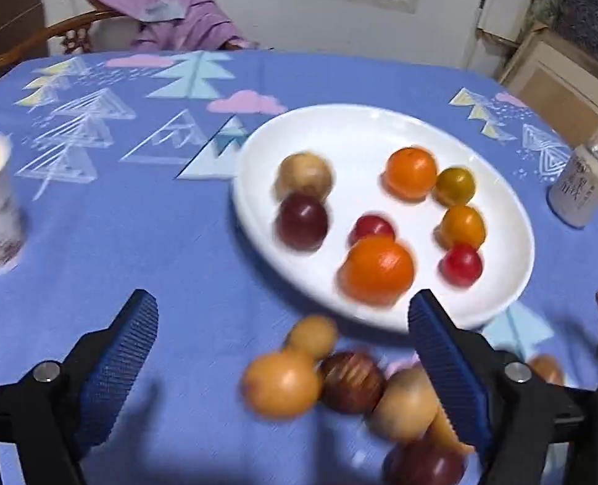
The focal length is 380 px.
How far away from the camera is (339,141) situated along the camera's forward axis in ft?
1.19

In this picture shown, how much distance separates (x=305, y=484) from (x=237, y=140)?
30.4cm

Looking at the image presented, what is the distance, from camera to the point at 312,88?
0.45 meters

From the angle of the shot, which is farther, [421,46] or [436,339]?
[421,46]

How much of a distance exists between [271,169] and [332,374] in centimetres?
18.2

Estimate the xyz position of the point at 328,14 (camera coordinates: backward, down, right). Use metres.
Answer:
(-1.176, -0.808, 0.115)

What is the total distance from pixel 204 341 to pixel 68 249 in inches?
4.95

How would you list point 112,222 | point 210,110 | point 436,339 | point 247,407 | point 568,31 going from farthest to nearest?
point 568,31
point 210,110
point 112,222
point 247,407
point 436,339

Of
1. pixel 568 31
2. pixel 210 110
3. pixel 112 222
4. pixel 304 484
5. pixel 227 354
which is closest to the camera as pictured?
pixel 304 484

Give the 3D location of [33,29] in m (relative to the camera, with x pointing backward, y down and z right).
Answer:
(-0.877, -0.677, -0.879)

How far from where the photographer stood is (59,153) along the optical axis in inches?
12.19

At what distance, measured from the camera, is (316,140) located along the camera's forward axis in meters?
0.36

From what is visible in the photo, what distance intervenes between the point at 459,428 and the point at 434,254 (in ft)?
0.75

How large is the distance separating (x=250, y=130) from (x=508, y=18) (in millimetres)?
1457

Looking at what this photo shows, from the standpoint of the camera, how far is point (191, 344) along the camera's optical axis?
0.22 m

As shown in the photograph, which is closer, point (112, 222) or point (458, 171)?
point (112, 222)

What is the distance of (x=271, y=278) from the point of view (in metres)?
0.26

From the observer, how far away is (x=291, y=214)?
0.25 metres

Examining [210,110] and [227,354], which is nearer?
[227,354]

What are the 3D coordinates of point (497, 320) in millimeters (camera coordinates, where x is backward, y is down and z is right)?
(-263, 64, 153)

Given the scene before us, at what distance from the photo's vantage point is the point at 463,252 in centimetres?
25.7

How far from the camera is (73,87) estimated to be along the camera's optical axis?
1.265ft

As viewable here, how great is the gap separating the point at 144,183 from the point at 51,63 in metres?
0.33
